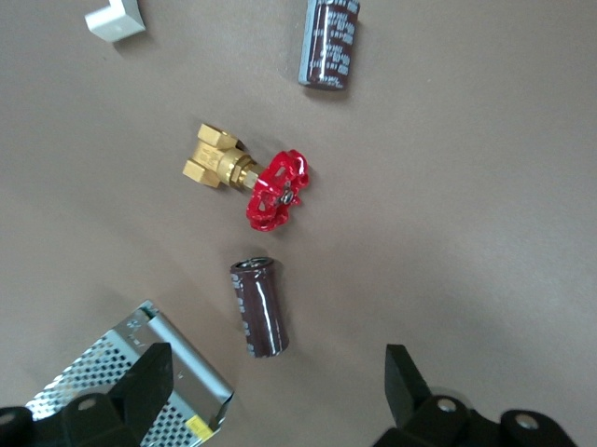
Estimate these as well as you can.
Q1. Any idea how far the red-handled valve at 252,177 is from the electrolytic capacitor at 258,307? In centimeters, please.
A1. 8.3cm

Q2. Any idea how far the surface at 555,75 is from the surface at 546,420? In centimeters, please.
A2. 20.5cm

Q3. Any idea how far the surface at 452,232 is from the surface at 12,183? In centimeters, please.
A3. 31.2cm

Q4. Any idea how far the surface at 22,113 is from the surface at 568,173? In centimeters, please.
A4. 36.5cm

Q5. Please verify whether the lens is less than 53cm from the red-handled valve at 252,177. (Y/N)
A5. Y

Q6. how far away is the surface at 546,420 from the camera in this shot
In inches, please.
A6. 3.8in

